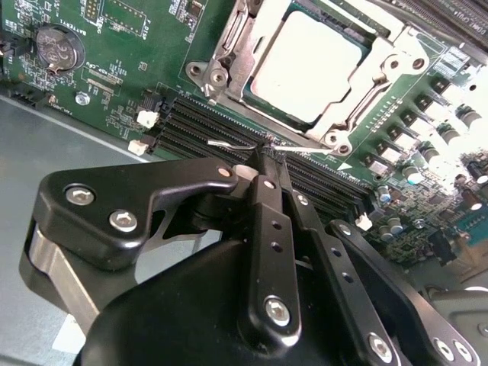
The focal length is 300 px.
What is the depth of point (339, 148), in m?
0.18
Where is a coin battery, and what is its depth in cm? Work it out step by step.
Pixel: (57, 46)
Opposite edges: (57, 25), (62, 71)
Apparent span = sqrt((62 - 57)^2 + (71 - 25)^2) = 46 px
True span ≈ 2.2 cm
Distance = focal length * true span / apparent span = 300 * 2.2 / 46 = 14.3 cm
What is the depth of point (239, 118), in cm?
16.9
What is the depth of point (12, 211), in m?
0.13
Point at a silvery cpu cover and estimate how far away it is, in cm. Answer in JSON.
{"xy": [385, 69], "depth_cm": 14.0}
